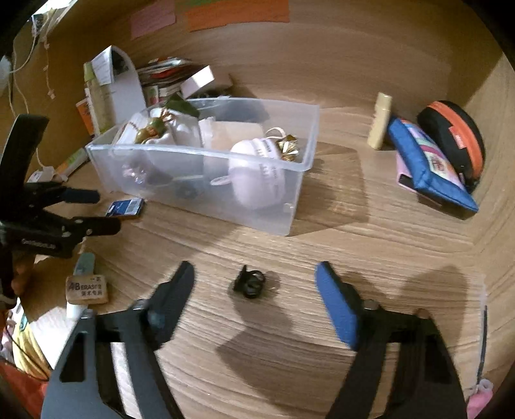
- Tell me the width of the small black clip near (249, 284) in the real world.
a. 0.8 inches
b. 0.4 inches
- a.
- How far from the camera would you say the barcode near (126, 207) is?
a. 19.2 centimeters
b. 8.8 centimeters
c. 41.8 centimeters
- a.
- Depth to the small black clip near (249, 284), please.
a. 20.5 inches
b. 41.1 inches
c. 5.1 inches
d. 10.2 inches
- c.
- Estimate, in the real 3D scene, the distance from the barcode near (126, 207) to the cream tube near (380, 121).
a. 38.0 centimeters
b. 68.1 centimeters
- a.
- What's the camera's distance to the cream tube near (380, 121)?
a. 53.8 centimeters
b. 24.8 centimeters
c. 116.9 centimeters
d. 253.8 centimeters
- b.
